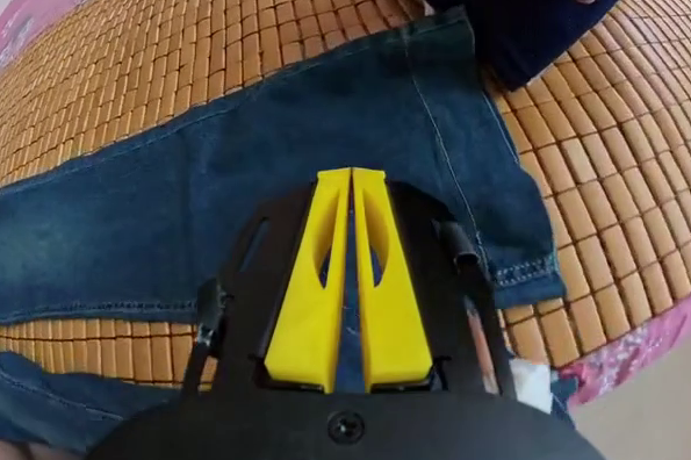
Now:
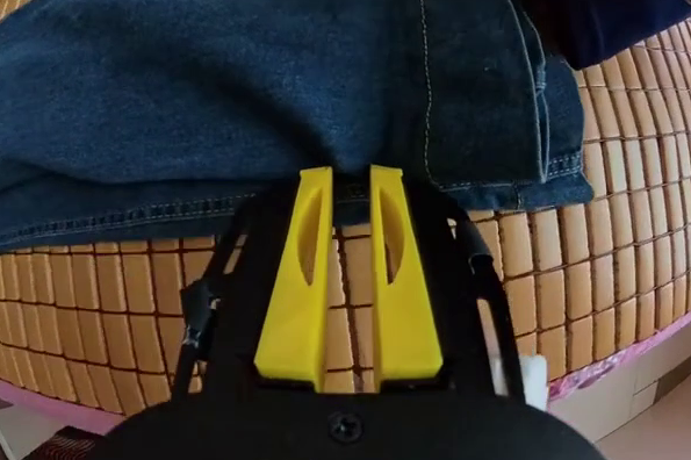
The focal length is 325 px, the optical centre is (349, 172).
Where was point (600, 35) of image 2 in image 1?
[521, 62]
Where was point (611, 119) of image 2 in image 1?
[563, 123]
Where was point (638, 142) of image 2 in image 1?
[597, 135]
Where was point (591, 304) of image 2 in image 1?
[587, 285]
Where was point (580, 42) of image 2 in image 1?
[509, 72]
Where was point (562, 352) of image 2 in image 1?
[568, 333]
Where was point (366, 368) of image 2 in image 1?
hidden
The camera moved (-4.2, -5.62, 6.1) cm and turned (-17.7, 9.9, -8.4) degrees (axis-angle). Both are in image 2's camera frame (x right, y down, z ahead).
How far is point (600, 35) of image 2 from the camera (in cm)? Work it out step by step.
In image 1: (521, 62)
Lens distortion: too large to triangulate
Depth by eye ≈ 16.7 cm
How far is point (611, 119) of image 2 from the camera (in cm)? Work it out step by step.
In image 1: (563, 123)
Lens distortion: too large to triangulate
Depth by eye ≈ 20.0 cm
